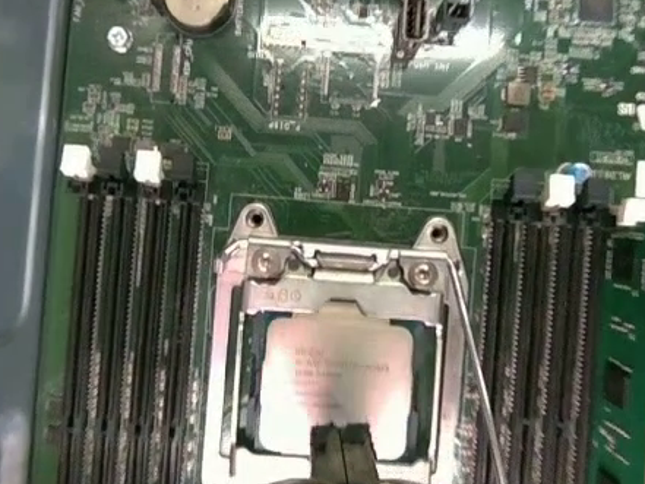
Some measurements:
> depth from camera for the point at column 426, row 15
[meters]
0.163 meters
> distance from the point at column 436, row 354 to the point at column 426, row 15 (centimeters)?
9.9 centimeters
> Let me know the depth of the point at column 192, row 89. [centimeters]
17.5 centimeters
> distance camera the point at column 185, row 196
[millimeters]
165 millimeters
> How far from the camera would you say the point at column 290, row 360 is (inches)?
6.7 inches
